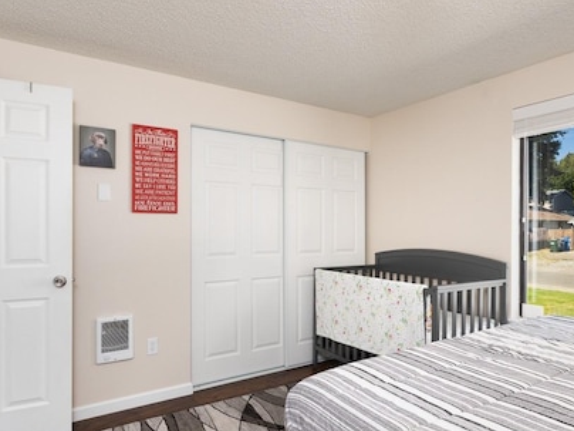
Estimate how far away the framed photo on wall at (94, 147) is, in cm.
266.8
